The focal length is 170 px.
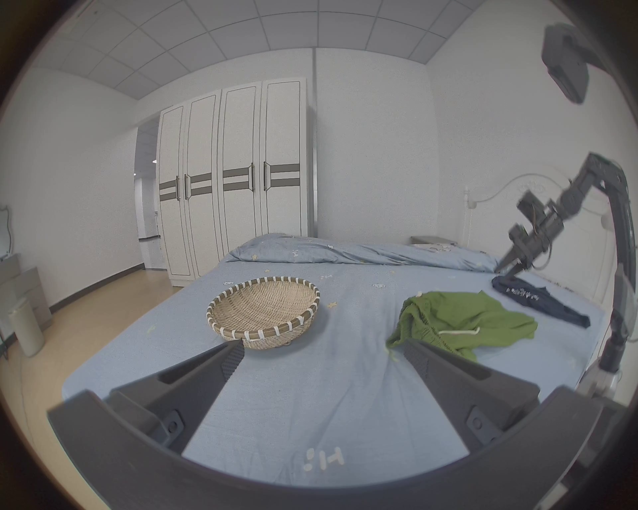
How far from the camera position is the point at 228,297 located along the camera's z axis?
0.443 meters

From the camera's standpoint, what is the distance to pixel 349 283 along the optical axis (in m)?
0.670

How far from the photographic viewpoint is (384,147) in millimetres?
1691

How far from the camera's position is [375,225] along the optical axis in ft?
6.286

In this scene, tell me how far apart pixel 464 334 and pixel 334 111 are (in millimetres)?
2217

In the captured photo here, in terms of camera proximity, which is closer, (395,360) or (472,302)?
(395,360)

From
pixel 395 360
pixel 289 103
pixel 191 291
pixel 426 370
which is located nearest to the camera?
pixel 426 370

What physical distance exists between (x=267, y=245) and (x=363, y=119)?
5.832 feet

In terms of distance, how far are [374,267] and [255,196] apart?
1097mm

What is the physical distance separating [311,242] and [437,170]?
6.285 feet

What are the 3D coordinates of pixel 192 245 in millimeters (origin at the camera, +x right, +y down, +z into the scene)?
(-1216, -95, 1431)

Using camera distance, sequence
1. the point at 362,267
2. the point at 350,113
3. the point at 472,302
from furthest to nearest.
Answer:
the point at 350,113 → the point at 362,267 → the point at 472,302

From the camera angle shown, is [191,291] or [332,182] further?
[332,182]

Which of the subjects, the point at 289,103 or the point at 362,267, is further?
the point at 289,103

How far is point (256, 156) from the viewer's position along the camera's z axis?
1.260 meters

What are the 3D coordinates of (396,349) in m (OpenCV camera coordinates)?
(0.165, 0.200, 0.322)

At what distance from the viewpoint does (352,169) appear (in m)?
1.768

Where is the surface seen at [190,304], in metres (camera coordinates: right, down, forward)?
(-0.424, 0.161, 0.475)

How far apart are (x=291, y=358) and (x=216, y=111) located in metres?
1.921

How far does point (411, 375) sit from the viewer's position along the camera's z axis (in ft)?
0.830

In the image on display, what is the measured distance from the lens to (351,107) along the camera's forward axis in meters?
1.567

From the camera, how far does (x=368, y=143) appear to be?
168.4cm

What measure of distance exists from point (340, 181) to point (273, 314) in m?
1.704
